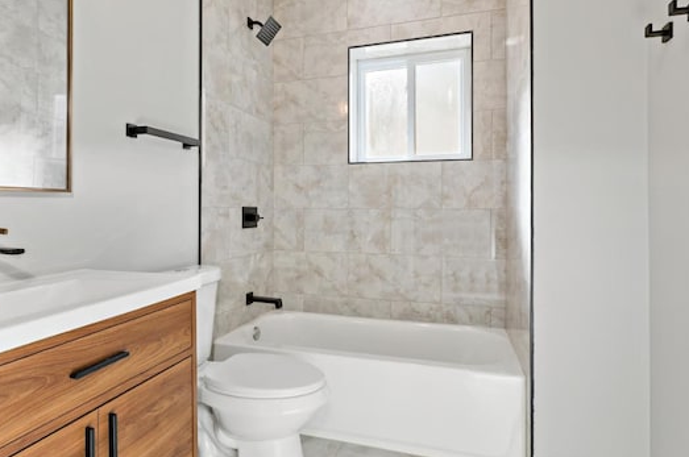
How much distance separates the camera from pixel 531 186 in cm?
176

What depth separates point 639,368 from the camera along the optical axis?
1681 mm

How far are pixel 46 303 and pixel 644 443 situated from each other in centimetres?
203

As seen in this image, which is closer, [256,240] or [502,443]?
[502,443]

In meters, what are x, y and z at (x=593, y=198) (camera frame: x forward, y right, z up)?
(1.70, 0.92, 0.11)

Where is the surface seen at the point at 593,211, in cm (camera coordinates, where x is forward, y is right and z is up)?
(170, 92, 7)

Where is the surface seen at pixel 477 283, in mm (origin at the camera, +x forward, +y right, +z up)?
(2653, 775, -322)

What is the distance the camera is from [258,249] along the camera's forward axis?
110 inches

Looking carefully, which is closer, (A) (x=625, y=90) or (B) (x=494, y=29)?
(A) (x=625, y=90)

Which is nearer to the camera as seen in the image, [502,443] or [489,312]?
[502,443]

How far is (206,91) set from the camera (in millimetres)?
2195

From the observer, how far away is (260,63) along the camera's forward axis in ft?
9.08

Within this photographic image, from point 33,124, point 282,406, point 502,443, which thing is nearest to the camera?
point 33,124

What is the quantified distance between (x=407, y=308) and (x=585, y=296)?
1.20 meters

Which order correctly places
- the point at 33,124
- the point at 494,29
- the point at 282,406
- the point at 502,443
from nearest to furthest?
the point at 33,124, the point at 282,406, the point at 502,443, the point at 494,29

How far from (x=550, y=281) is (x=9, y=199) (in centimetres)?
186

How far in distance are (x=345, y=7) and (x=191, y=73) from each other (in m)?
1.26

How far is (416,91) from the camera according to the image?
117 inches

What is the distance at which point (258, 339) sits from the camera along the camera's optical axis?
2.55 m

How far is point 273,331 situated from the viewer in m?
2.69

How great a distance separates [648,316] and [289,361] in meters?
1.35

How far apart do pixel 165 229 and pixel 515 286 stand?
1.69 meters

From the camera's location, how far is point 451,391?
6.30 ft
